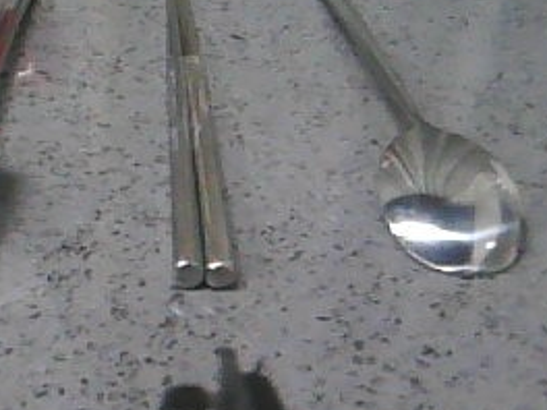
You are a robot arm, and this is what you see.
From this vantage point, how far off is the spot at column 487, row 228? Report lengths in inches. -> Roughly 10.2 inches from the viewpoint.
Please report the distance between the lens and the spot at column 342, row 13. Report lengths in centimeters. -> 36.6 centimeters.
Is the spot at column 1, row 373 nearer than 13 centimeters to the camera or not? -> Nope.
